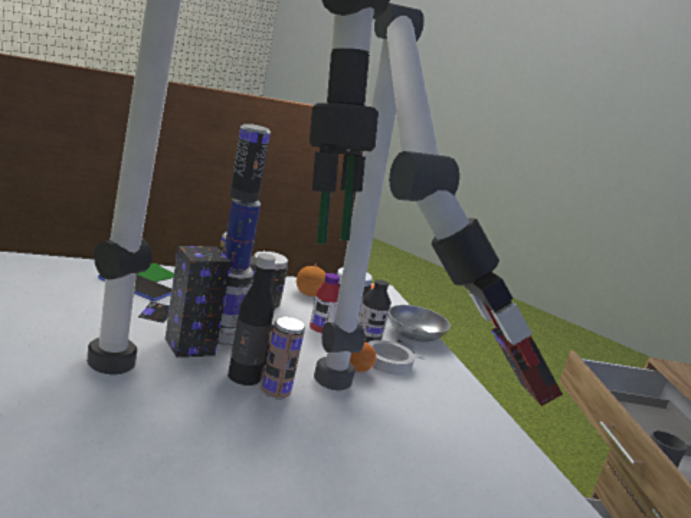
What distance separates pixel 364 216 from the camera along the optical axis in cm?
121.9

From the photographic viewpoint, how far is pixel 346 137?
0.87 meters

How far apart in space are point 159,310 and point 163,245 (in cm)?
52.1

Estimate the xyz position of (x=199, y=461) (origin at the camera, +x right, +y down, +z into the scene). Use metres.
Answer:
(-0.209, 0.289, 1.003)

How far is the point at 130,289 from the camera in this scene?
114.3cm

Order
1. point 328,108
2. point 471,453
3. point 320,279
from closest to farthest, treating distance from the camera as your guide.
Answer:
1. point 328,108
2. point 471,453
3. point 320,279

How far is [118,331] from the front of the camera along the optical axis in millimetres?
1158

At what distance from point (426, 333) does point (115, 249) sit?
0.71m

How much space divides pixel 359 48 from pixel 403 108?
101mm

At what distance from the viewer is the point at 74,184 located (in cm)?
179.4

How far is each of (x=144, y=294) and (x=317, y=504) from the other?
26.91 inches

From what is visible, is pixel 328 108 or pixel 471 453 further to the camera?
pixel 471 453

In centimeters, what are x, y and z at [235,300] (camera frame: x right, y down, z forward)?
(-20.7, 7.7, 133.1)

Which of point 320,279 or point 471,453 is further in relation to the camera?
point 320,279

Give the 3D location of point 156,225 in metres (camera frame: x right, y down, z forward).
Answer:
(-0.508, -0.091, 1.898)

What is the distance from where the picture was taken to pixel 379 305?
1485 millimetres

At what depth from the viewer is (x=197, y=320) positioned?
1.26 m

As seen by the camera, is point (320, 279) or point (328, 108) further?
point (320, 279)

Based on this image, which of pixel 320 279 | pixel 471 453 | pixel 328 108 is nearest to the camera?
pixel 328 108

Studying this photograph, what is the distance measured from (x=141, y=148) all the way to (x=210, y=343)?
0.40 metres

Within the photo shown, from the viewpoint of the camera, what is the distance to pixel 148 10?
99.1 centimetres

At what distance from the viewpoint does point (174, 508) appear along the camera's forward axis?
899 millimetres

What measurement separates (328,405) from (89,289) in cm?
58.1
